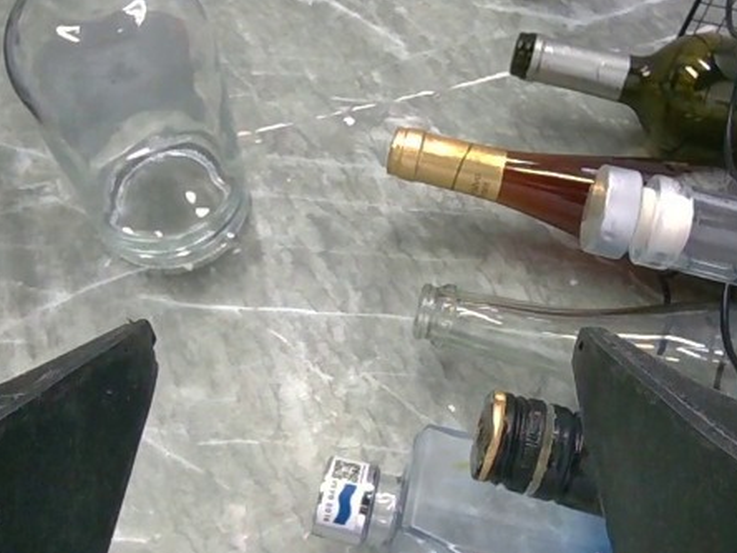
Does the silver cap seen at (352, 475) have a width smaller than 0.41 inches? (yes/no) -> no
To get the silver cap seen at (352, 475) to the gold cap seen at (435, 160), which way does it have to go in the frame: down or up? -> up
